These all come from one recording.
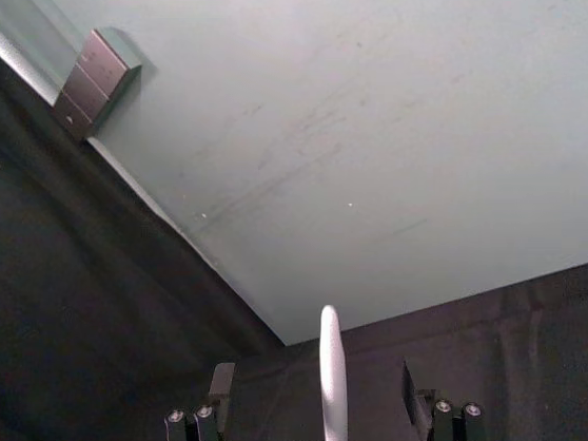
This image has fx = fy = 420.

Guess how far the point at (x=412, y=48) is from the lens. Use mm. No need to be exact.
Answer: About 585 mm
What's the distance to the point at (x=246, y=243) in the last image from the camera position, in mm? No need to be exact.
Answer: About 934 mm
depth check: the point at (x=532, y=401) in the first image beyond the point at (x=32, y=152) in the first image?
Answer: Nope
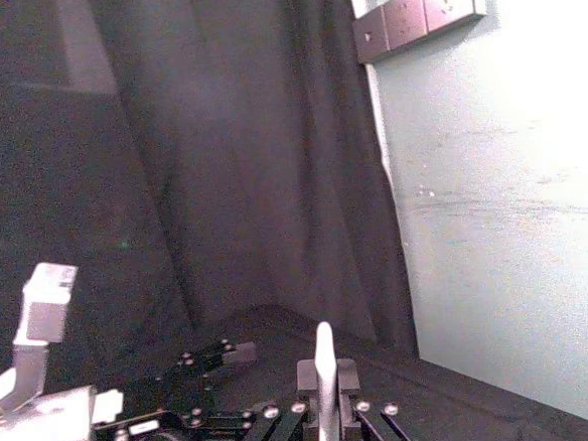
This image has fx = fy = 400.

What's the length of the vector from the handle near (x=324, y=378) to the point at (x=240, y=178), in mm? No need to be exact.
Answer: About 725 mm
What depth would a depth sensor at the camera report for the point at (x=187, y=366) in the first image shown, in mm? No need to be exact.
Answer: About 987 mm
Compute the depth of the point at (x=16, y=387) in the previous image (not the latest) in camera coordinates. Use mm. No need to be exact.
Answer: About 808 mm
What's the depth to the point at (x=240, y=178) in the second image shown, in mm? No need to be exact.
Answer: About 845 mm
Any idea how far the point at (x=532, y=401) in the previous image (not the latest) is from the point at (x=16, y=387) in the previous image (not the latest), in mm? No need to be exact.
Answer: About 909 mm
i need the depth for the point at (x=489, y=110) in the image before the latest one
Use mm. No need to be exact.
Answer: About 590 mm
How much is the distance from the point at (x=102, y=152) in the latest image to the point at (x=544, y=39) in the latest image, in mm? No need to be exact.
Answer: About 756 mm
